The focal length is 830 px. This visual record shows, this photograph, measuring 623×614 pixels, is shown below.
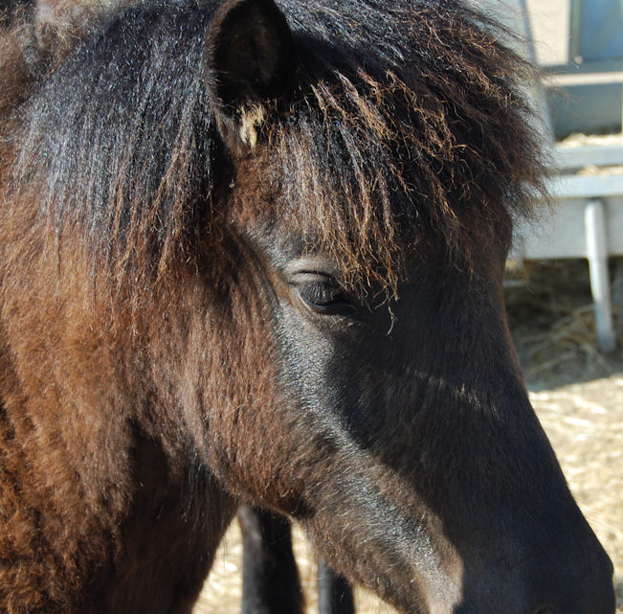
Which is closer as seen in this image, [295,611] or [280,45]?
[280,45]

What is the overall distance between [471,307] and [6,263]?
0.98m

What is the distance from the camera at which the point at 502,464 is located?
4.94 feet

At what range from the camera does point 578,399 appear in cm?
453

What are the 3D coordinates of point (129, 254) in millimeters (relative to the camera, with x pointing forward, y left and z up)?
(1627, 356, 103)

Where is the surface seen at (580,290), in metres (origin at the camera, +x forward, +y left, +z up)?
(5.64, -1.85, 0.11)

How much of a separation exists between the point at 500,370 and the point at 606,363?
11.7 ft

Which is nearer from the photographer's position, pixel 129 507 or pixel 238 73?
pixel 238 73

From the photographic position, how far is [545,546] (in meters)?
1.46

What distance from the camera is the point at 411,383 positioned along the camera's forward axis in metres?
1.54

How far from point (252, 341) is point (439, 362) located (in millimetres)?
373

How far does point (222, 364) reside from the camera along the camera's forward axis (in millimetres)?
1660

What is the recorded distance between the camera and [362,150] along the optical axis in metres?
1.53

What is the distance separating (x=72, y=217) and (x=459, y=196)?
0.77 metres

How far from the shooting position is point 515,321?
553cm

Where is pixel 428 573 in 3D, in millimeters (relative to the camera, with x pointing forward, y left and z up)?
(1597, -226, -514)

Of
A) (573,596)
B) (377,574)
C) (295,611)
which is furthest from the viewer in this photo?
(295,611)

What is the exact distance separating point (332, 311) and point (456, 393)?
276 millimetres

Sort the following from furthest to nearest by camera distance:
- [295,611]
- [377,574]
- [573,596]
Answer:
[295,611], [377,574], [573,596]

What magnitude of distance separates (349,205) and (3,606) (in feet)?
3.87

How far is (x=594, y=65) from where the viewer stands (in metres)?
6.42

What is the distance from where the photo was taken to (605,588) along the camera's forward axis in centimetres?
147

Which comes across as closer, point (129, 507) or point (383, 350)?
point (383, 350)
